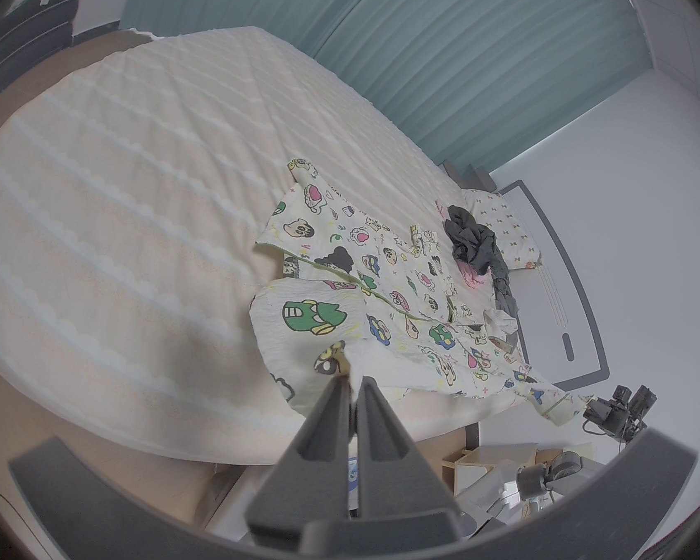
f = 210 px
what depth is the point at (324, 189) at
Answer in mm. approx. 391 millimeters
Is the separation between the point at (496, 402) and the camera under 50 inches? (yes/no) yes
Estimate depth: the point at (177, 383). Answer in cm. approx. 16.4 centimeters
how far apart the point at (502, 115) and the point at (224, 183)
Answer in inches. approx. 79.1 inches
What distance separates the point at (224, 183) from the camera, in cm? approx. 27.2 centimeters
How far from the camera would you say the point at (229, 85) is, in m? approx. 0.344 meters
